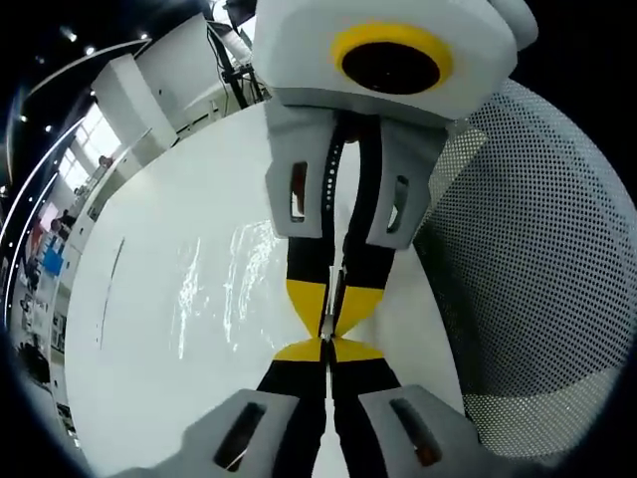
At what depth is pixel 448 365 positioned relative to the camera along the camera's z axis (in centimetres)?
12.9

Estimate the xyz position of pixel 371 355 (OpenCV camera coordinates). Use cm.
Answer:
(2.2, 5.4, 8.7)

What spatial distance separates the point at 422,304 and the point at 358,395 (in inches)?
5.09

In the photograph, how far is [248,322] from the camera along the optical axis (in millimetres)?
191

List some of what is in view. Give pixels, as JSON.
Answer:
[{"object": "white counter", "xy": [128, 398]}]

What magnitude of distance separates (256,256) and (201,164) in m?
0.348

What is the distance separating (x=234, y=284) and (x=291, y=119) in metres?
0.193

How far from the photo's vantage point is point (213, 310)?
0.206 metres

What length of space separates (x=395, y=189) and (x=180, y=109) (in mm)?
4886

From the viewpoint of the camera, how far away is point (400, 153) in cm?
8.6

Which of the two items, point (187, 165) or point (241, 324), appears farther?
point (187, 165)

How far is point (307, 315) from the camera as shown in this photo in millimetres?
127

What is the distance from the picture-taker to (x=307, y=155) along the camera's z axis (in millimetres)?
89

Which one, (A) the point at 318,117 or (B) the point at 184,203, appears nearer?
(A) the point at 318,117

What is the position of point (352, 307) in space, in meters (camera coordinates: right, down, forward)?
(0.017, 0.041, 0.123)

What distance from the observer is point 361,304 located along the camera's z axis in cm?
12.2

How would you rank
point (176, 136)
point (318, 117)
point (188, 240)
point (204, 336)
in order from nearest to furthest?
point (318, 117)
point (204, 336)
point (188, 240)
point (176, 136)

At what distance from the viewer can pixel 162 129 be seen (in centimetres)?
261.2
